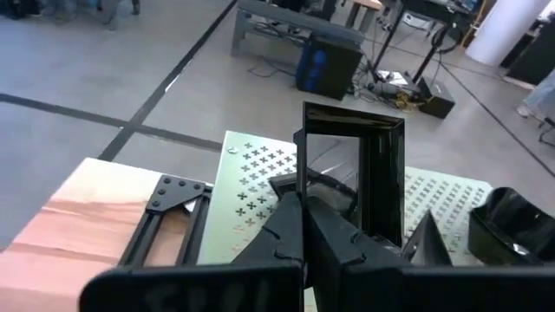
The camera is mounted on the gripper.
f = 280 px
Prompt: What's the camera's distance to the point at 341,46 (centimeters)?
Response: approximately 237 cm

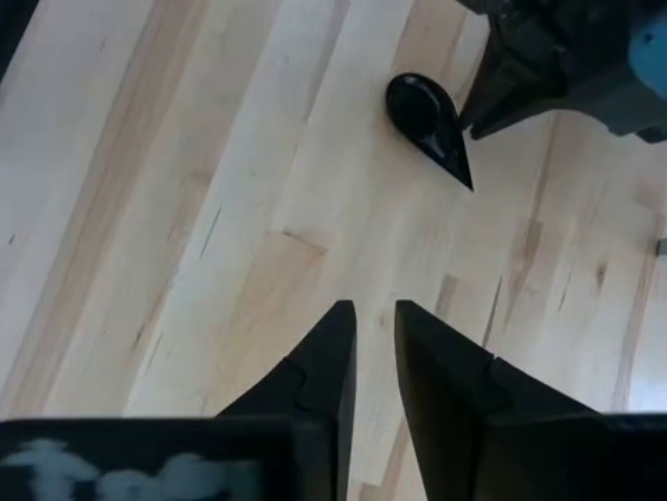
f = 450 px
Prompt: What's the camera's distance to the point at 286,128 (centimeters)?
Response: approximately 31 cm

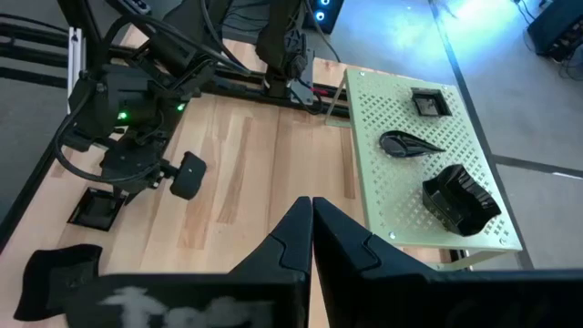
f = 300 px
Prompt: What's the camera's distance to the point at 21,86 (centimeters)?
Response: approximately 55 cm

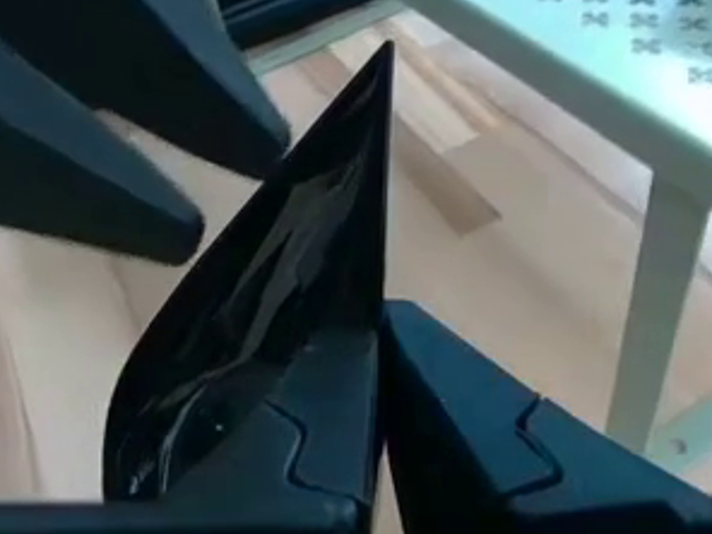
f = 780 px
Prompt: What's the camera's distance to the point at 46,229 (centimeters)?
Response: approximately 11 cm

